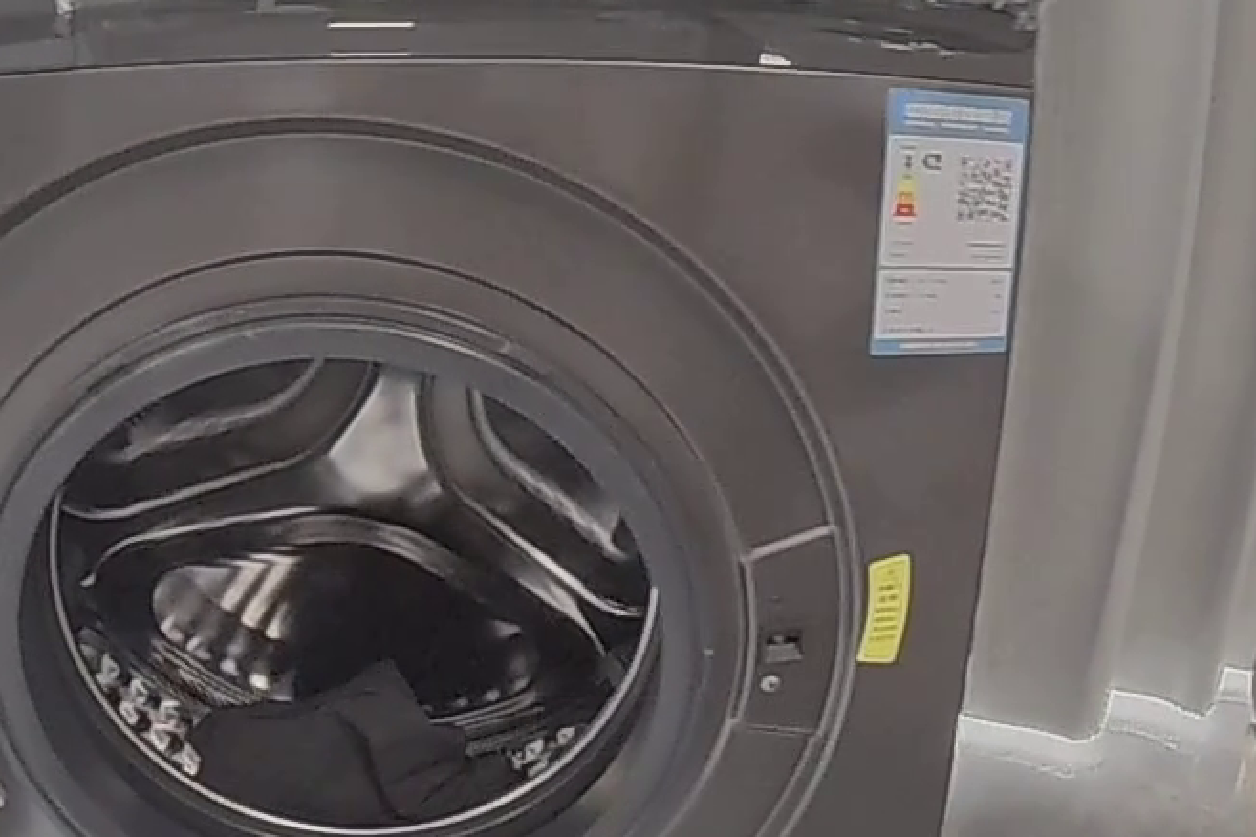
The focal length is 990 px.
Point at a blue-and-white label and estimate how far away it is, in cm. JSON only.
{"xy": [962, 148], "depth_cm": 39.7}
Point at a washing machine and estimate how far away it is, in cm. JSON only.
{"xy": [337, 279], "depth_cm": 35.9}
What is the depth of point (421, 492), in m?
0.664
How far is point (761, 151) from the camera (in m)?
0.376
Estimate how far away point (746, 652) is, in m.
0.446
